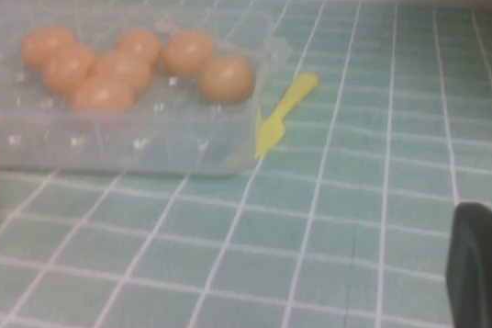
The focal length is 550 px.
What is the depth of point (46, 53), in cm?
51.5
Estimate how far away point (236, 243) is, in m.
0.34
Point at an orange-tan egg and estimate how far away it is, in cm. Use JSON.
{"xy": [188, 50], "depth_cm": 51.0}
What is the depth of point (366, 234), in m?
0.35
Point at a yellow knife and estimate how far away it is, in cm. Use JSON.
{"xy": [272, 132], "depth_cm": 45.0}
